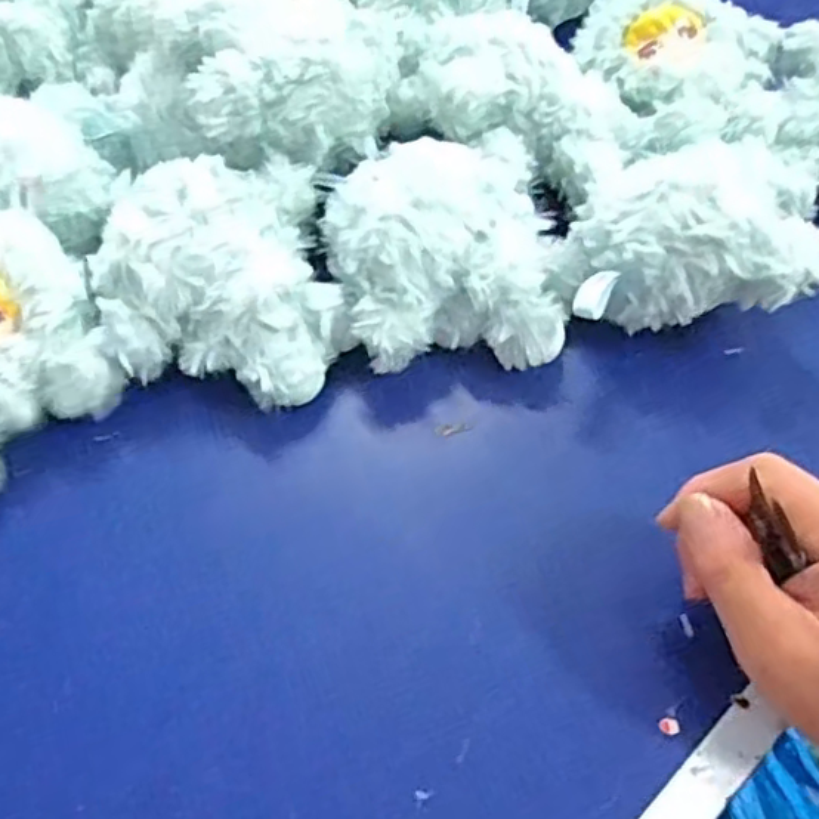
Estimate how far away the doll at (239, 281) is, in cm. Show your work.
Opposite edges: (90, 284), (340, 286)
Physical span ≈ 11.8 cm
Span in the image = √((340 - 90)² + (286 - 284)²) = 250 px
Focal length ≈ 860 px
Distance from the camera = focal length × physical span / span in the image = 860 × 11.8 / 250 = 40.6 cm
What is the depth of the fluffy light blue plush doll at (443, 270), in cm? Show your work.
Opposite edges: (318, 224), (549, 224)
Physical span ≈ 11.3 cm
Span in the image = 549 - 318 = 231 px
Distance from the camera = focal length × physical span / span in the image = 860 × 11.3 / 231 = 42.1 cm
